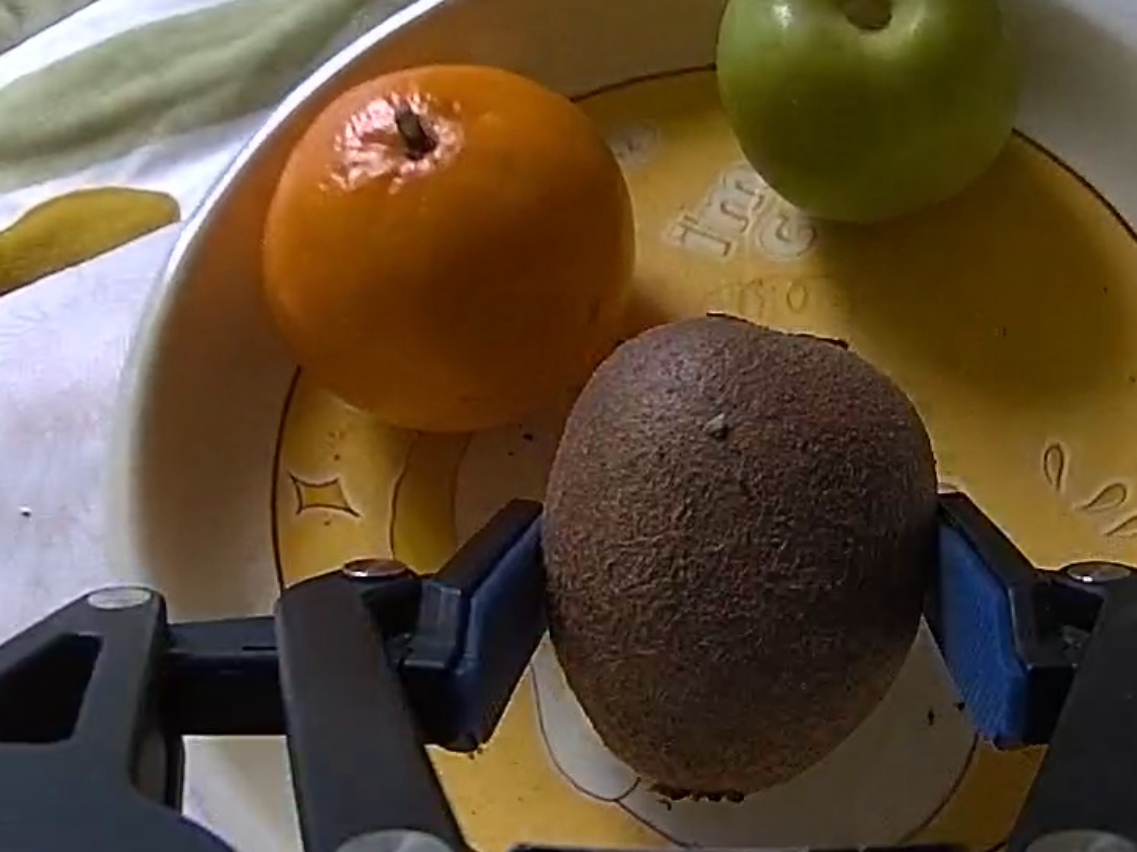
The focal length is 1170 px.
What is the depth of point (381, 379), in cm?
17.3
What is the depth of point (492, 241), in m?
0.168
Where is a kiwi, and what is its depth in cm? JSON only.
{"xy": [743, 490], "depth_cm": 12.6}
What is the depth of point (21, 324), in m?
0.235
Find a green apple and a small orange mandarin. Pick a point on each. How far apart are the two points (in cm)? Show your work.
Green apple: pixel (865, 60), depth ≈ 18.1 cm
Small orange mandarin: pixel (447, 243), depth ≈ 16.6 cm
Gap across the image ≈ 6.9 cm
Depth gap = 18.1 − 16.6 = 1.5 cm
Straight-line distance = √(gap across the image² + depth gap²) = √(6.9² + 1.5²) = 7.1 cm
